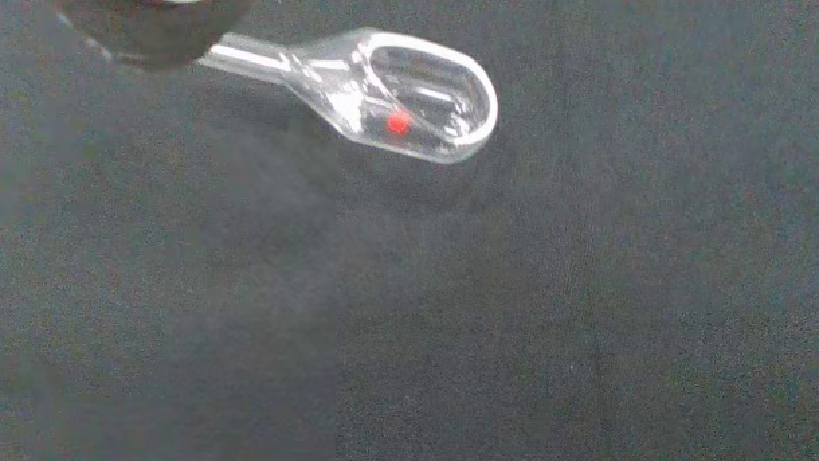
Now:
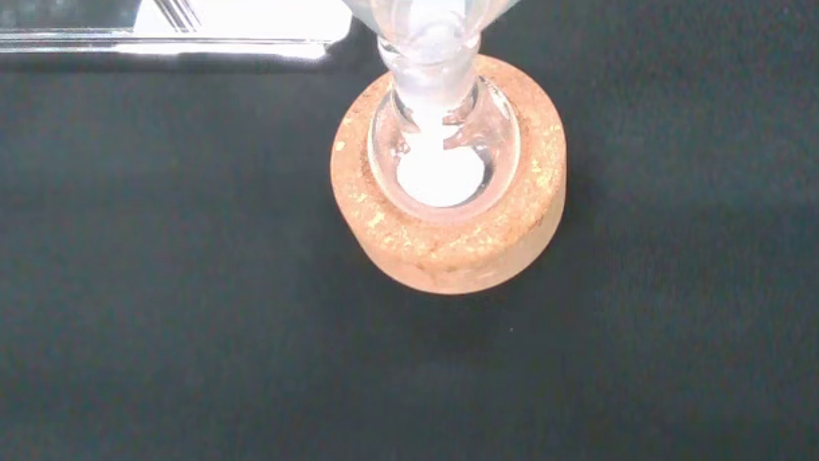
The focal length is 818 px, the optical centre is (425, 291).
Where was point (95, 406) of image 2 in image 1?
out of view
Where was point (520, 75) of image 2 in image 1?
out of view
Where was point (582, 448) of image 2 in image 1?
out of view
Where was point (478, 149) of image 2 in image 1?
out of view
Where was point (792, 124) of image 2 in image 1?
[176, 448]
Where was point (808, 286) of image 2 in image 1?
out of view
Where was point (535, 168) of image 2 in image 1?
out of view
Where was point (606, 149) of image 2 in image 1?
out of view
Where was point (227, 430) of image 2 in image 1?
out of view
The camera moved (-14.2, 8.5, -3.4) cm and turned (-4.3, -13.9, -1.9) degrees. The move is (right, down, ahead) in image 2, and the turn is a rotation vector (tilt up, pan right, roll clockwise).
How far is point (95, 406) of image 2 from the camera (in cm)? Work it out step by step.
Match in image 1: out of view, so can't triangulate
Depth by eye: about 28.9 cm
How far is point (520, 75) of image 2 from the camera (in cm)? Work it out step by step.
Match in image 1: out of view, so can't triangulate
Depth by eye: about 27.6 cm
